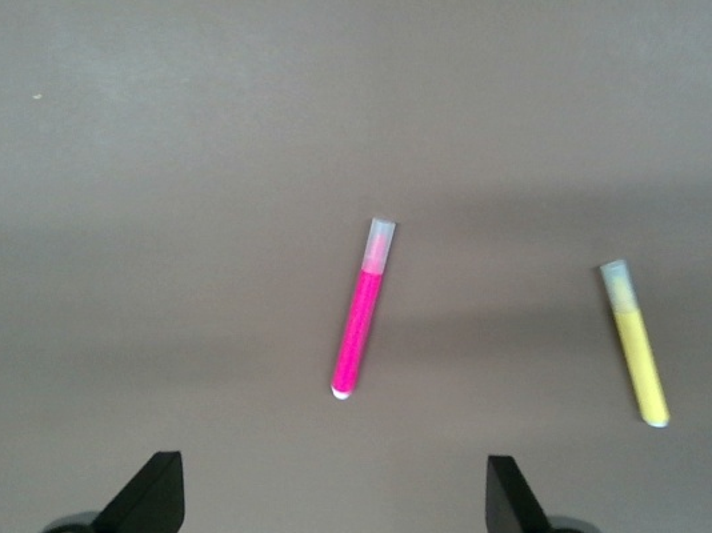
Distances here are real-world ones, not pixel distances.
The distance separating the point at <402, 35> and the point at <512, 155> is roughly 10.2 centimeters.
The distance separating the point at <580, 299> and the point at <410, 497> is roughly 20.1 centimeters.
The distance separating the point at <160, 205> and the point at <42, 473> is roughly 24.3 centimeters.
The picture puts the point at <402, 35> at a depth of 31.7 centimeters.
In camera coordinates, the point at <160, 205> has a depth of 35.1 centimeters.
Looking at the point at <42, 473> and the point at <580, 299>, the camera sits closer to the point at <580, 299>.
